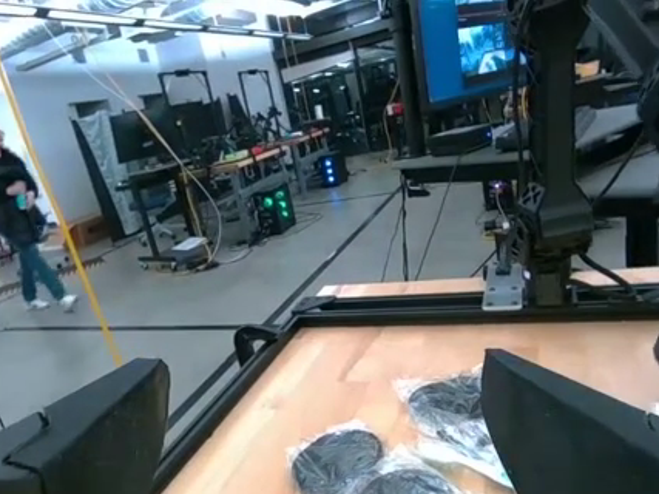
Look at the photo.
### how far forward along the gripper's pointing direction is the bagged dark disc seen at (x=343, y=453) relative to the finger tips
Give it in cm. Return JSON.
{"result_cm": 30.1}

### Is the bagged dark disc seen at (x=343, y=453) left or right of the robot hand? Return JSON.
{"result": "right"}

